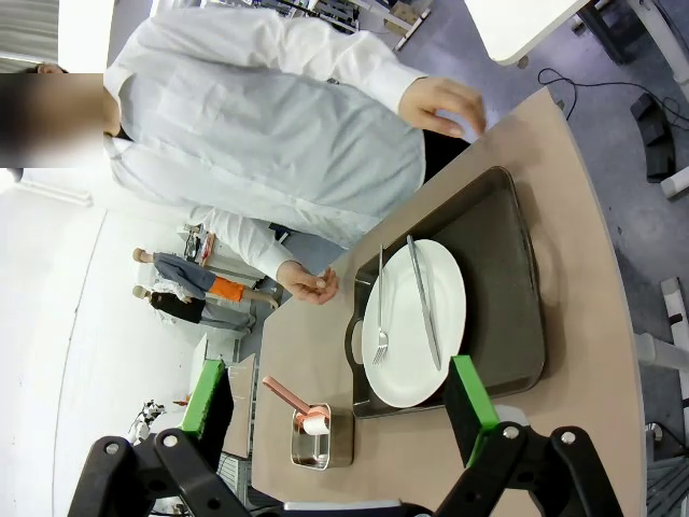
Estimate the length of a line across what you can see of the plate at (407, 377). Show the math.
Real size ≈ 25.4 cm
Edge pixels: (397, 407), (430, 240)
Apparent size = √((430 - 397)² + (407 - 240)²) = 170 px
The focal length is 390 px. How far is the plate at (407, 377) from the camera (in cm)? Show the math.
Distance = focal length × real size / apparent size = 390 × 25.4 / 170 = 58.3 cm
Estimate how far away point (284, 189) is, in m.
0.730
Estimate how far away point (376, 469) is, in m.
0.587
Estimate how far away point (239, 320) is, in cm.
584.0
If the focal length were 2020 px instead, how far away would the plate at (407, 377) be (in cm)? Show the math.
Distance = focal length × real size / apparent size = 2020 × 25.4 / 170 = 301.8 cm
